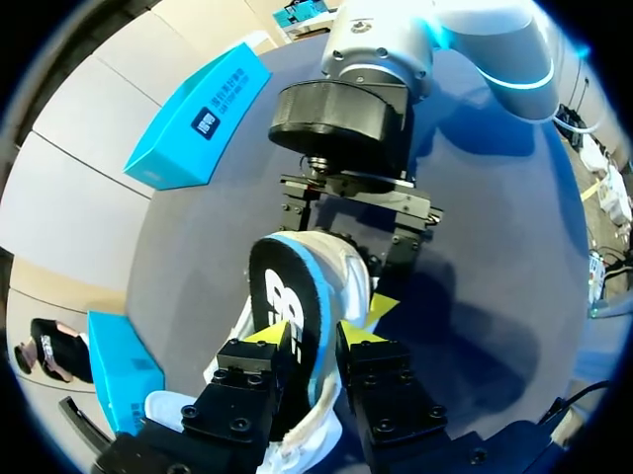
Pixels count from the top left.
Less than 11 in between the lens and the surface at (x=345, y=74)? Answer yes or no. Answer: yes
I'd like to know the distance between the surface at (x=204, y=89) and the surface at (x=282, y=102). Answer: 14.4 in
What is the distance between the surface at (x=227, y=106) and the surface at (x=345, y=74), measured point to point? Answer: 13.9 in
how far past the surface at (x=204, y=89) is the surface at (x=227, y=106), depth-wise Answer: 2.6 in
